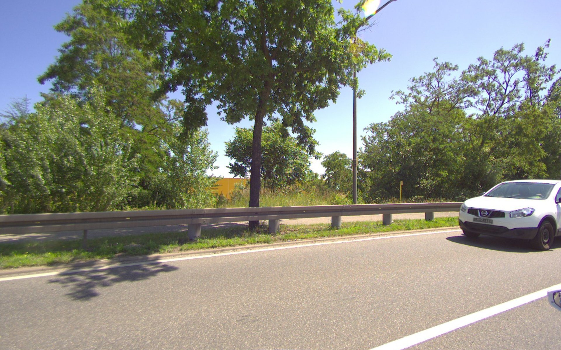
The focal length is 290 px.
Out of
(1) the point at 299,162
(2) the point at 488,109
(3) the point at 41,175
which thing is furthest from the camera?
(2) the point at 488,109

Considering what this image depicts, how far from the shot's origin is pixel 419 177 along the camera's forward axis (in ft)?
50.3

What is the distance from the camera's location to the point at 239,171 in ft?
54.0

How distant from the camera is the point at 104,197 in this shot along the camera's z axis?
11045 mm

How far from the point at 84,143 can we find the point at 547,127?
24.9 m

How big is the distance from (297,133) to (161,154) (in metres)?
10.2

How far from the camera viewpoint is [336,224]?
8145mm

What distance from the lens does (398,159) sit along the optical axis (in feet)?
57.1

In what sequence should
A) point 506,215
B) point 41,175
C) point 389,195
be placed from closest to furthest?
point 506,215
point 41,175
point 389,195

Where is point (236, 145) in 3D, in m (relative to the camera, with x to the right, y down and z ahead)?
(-2.99, -1.94, 18.61)

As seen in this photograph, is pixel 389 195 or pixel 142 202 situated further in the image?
pixel 389 195

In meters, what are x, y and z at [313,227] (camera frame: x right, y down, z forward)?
(0.85, 1.33, 7.88)

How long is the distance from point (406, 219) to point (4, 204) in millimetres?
12952

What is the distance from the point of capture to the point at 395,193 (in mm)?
15719

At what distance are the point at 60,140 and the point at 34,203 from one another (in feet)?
7.80

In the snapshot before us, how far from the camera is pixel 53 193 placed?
34.8 feet

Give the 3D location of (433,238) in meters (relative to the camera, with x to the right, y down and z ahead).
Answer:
(3.80, 1.49, 7.23)

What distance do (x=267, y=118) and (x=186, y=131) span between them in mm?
2712

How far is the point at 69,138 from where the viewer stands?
36.9ft

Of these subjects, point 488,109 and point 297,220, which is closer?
point 297,220

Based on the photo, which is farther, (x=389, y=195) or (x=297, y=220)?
(x=389, y=195)

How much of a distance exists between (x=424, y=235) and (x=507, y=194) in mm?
2333

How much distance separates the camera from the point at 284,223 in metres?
8.48
